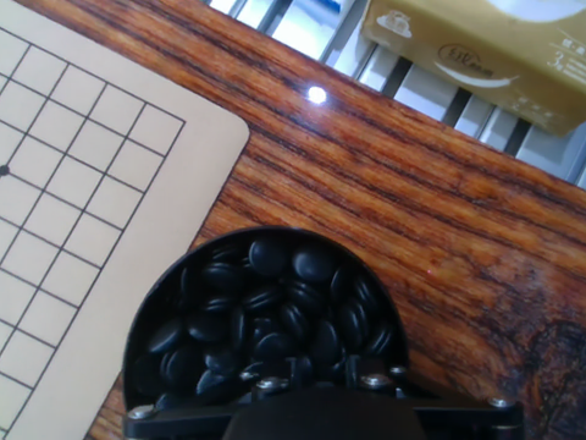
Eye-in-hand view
<question>How far back from the lens is the spot at pixel (277,44), in mm?</question>
<answer>roughly 320 millimetres</answer>
<question>Camera-to-spot at pixel (172,102) range, in mm?</question>
<answer>roughly 315 millimetres</answer>
<question>distance the spot at pixel (172,102) and the spot at pixel (454,45)
(in mm)</question>
<answer>roughly 156 millimetres</answer>
<question>Say the depth of the spot at pixel (119,116). (in mm)</question>
<answer>roughly 313 millimetres</answer>
<question>Depth to the spot at pixel (454,45), please. (in mm)</question>
<answer>roughly 281 millimetres</answer>
<question>What's the camera's distance to the spot at pixel (144,234), in mm?</question>
<answer>roughly 305 millimetres</answer>
<question>Depth estimate for the spot at pixel (414,180), please. (in mm)</question>
<answer>roughly 312 millimetres</answer>
